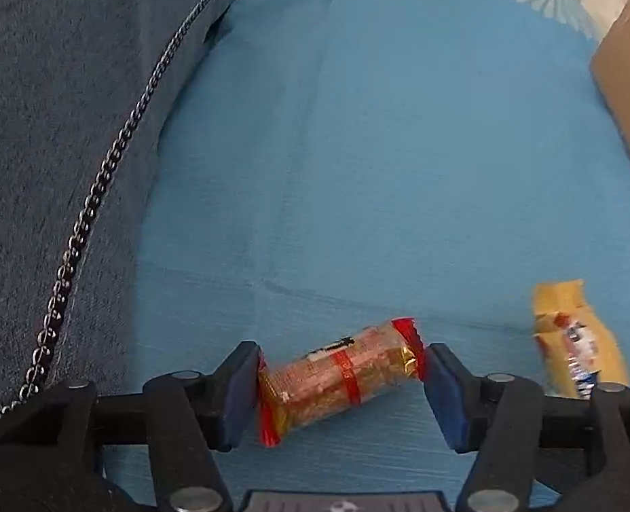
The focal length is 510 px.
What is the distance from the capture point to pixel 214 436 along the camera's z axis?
9.2 cm

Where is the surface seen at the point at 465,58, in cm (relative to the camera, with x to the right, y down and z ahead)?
(10.6, -14.0, 33.0)

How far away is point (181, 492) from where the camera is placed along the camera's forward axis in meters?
0.064

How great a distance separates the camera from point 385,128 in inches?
10.72

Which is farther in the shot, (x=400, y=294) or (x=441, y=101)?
(x=441, y=101)

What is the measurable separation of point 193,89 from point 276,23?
0.091 m

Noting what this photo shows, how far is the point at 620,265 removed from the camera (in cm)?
23.8

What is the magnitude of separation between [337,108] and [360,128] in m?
0.020

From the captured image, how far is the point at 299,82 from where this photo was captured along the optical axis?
0.286 m

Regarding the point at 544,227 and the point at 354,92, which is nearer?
the point at 544,227

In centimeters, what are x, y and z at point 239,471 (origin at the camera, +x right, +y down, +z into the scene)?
(-2.6, 7.3, 15.9)

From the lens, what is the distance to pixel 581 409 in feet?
0.283

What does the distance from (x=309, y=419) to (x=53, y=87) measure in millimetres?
121

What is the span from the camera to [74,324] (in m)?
0.145

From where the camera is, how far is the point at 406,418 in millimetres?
178

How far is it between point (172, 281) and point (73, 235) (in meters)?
0.056

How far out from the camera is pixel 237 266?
0.681ft

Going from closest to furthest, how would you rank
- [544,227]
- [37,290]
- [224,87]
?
1. [37,290]
2. [544,227]
3. [224,87]

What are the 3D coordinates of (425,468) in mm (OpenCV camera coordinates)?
(39, 77, 167)

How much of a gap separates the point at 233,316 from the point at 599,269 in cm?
18.4

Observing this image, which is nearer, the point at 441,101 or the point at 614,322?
the point at 614,322

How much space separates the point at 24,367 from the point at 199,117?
0.584 feet

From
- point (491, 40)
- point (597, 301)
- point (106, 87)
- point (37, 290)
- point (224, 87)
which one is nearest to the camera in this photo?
point (37, 290)
